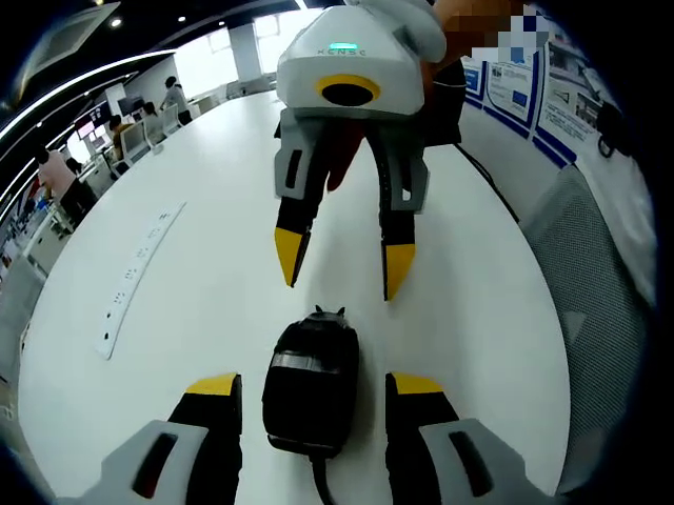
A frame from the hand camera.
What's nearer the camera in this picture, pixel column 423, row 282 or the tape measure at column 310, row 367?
The tape measure at column 310, row 367.
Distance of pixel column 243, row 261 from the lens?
Roughly 25.0 cm.
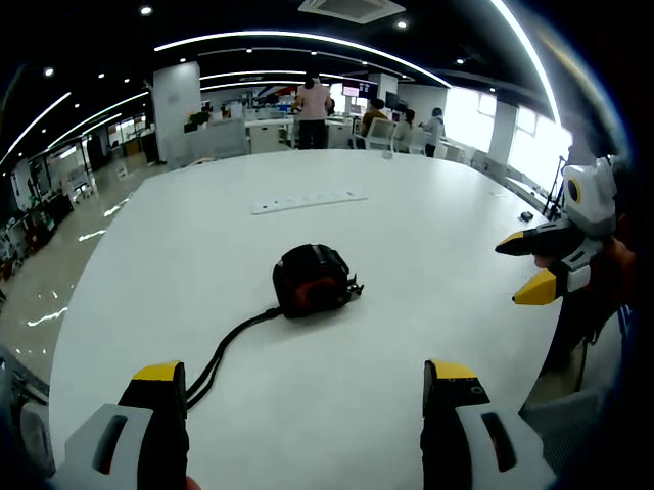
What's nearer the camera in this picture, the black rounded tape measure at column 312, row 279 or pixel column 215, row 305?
The black rounded tape measure at column 312, row 279.
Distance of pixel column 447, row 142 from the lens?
Roughly 430.8 cm.
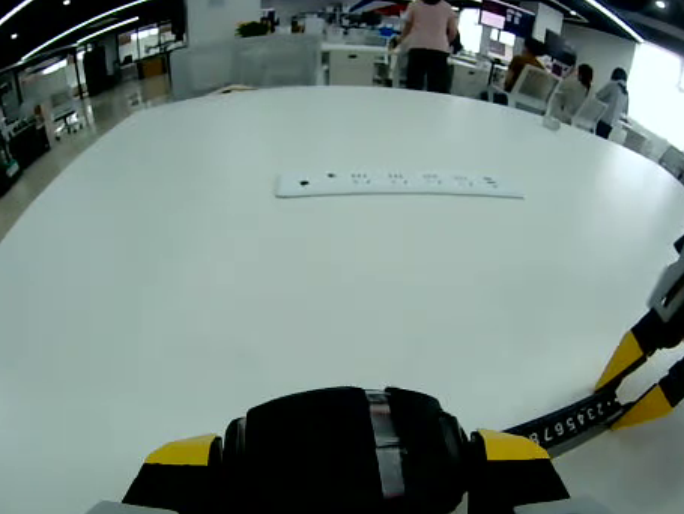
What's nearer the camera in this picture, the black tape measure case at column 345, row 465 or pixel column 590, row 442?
The black tape measure case at column 345, row 465.
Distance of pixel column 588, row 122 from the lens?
Roughly 272.8 cm.
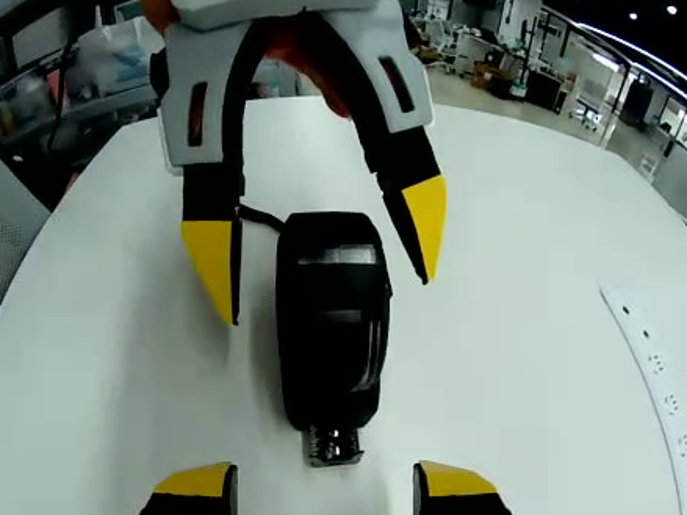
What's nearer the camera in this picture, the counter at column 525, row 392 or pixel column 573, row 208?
The counter at column 525, row 392.
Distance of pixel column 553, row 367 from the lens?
Roughly 19.1 cm.
